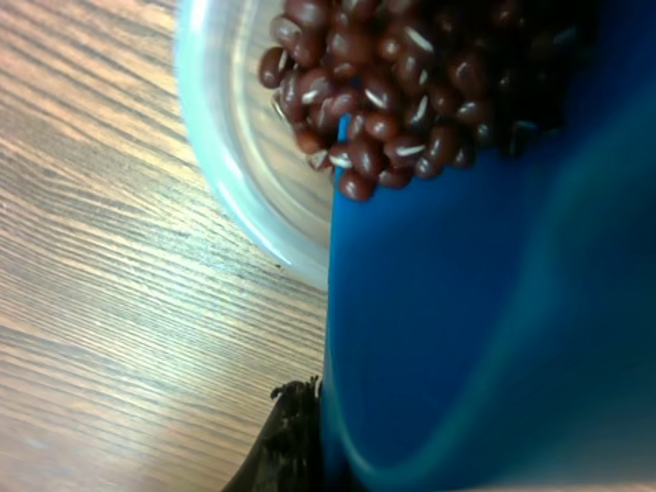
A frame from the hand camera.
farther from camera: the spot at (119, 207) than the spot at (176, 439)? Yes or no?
no

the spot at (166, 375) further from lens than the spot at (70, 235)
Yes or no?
yes

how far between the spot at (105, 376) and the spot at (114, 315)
~43 mm

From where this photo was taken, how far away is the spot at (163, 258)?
It's about 183 mm away.

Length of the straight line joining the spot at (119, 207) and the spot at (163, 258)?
Looks like 26 mm.

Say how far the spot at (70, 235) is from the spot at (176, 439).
Best guess: 125 mm.

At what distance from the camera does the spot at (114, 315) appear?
I'd estimate 202 mm.

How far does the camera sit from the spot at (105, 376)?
About 224 mm.

